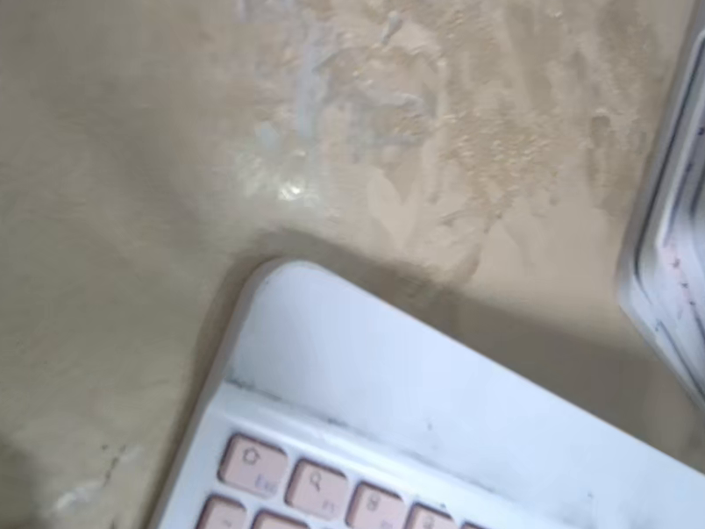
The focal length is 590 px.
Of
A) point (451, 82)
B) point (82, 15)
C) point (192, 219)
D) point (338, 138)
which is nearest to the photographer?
point (82, 15)

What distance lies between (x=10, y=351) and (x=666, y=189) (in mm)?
249

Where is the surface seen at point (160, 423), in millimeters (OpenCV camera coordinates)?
(-37, 28, 109)

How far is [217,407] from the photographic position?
0.11 metres

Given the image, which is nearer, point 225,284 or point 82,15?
point 82,15

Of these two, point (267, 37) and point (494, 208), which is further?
point (494, 208)

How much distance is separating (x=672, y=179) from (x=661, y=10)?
62 millimetres

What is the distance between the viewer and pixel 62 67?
87 millimetres

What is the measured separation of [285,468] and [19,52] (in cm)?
8.9

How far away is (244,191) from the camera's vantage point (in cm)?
11.6

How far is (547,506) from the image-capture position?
17.3 centimetres

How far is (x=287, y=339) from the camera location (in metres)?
0.12

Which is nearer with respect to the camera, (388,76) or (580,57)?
(388,76)

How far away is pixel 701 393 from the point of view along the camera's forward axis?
33.2 centimetres

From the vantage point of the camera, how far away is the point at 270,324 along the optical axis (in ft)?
0.39

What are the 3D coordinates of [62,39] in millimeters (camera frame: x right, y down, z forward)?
(-47, -34, 86)

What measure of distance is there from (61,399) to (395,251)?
86mm

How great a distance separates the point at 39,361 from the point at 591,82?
0.20m

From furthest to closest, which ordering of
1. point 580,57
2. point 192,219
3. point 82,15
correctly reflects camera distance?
point 580,57, point 192,219, point 82,15

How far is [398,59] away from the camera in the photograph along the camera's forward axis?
0.14 metres

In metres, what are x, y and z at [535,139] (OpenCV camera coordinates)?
(0.056, -0.038, 0.197)

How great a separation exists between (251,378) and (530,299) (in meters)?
0.12

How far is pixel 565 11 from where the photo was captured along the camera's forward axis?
0.20m
